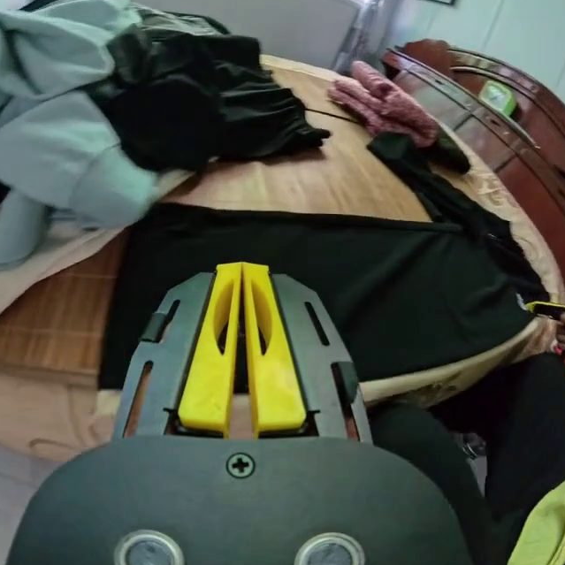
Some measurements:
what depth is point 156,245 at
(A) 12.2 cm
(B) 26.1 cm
B
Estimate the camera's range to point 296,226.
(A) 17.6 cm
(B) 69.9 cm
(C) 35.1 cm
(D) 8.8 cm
C
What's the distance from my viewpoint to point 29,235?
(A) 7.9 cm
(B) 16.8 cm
B
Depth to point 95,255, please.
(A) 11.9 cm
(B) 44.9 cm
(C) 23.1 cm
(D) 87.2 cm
C
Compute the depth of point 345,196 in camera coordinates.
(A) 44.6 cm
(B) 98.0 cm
A
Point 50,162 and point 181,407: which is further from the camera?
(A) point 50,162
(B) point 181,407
A
